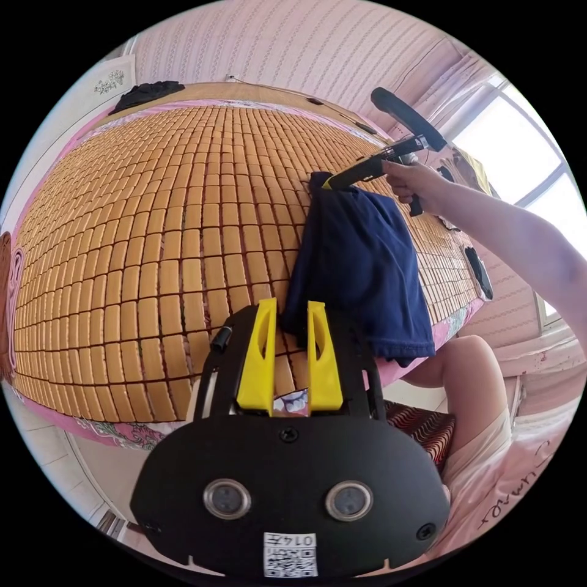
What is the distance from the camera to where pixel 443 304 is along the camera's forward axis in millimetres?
375

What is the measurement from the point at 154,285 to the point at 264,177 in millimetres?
285

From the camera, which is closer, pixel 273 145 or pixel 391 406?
pixel 273 145

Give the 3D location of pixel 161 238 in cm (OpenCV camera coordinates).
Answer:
(-18.8, -8.4, 18.7)

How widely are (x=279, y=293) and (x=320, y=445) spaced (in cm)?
19.3

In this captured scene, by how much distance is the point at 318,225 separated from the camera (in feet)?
0.861

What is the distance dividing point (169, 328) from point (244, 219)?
185 millimetres

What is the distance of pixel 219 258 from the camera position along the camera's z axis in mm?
212

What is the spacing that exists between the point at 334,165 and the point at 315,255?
0.391 m

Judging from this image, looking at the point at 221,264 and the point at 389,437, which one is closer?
the point at 389,437

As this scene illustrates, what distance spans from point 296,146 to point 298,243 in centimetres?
38.5

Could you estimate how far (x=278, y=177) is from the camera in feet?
1.014

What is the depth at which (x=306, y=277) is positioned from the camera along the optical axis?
0.761ft

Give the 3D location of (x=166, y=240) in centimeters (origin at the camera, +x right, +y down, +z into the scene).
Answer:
(-17.9, -7.9, 18.9)

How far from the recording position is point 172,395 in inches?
5.50

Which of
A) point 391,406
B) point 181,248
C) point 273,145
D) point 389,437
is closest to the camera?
point 389,437

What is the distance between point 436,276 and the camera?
40.6 centimetres

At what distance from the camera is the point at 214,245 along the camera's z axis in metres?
0.214

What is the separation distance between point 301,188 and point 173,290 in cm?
30.3

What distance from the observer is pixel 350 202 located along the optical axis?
27.7cm

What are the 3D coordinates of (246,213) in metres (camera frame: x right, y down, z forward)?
(-0.081, -0.134, 0.247)

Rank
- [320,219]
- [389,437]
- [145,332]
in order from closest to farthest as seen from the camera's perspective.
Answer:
[389,437], [145,332], [320,219]
